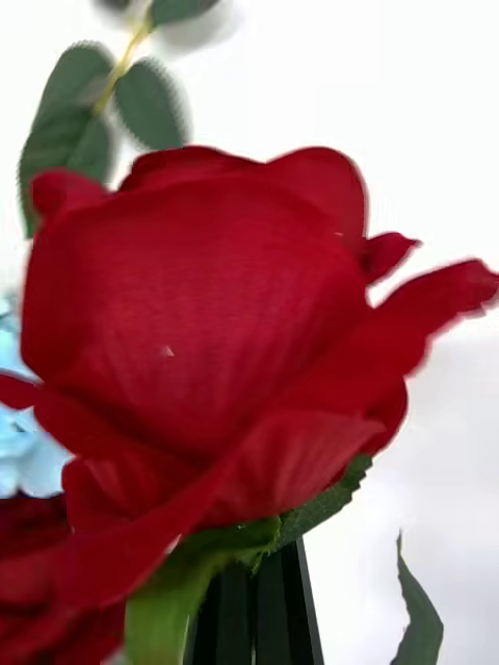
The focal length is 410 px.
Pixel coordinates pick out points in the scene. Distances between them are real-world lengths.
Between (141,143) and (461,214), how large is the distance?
0.160 m

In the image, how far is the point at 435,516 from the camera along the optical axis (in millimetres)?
180

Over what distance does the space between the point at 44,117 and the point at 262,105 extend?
120mm

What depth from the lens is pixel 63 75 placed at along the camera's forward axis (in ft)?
0.713

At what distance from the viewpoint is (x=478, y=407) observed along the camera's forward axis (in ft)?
0.581

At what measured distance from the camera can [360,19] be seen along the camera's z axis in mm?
191

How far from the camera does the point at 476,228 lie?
179mm

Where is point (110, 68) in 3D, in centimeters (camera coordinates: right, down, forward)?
(-7.0, -14.0, 21.2)

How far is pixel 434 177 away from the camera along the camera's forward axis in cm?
18.3

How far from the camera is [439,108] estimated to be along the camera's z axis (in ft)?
0.600

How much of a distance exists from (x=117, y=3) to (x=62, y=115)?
0.215 feet

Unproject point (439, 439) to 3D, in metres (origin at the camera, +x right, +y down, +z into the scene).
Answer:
(0.086, 0.047, 0.180)

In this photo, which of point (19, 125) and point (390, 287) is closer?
point (390, 287)

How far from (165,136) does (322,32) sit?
0.297 ft

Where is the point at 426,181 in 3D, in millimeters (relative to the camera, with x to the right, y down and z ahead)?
(83, -69, 184)

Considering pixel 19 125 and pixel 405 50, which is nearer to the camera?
pixel 405 50

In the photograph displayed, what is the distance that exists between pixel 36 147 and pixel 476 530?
0.280 m

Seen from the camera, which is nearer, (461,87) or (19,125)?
(461,87)

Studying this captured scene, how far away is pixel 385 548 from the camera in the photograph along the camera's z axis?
0.184 metres

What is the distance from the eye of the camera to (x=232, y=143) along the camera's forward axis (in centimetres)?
20.4

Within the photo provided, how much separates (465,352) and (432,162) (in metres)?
0.087
